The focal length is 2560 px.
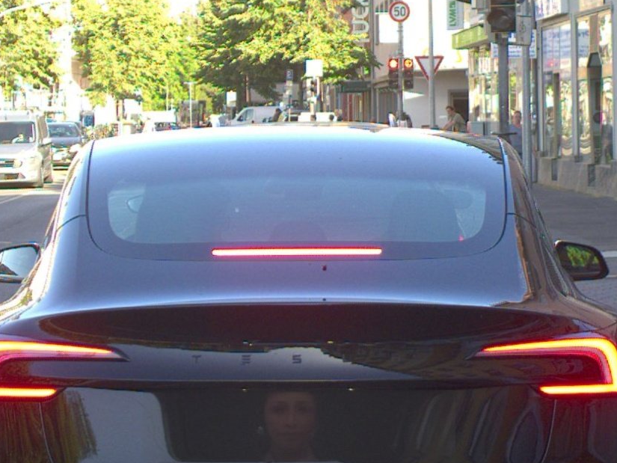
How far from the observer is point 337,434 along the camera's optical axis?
18.9ft

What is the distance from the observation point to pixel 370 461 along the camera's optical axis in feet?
18.9

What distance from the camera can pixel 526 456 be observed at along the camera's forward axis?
18.9 feet

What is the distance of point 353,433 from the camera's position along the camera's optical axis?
5778 mm

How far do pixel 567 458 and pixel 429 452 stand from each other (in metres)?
0.33

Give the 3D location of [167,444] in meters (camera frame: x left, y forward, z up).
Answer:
(0.32, 5.77, -0.48)

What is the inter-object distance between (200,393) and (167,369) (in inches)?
3.7

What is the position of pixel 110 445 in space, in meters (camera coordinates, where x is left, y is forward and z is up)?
(0.45, 5.78, -0.48)

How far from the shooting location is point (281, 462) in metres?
5.72

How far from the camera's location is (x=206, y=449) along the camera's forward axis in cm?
576

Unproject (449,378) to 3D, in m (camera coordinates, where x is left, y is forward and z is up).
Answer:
(-0.31, 5.69, -0.32)

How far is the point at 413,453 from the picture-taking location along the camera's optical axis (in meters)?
5.79

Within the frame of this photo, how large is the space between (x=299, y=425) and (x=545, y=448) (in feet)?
1.83

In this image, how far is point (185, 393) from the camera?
227 inches

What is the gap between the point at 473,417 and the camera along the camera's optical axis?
19.3 feet
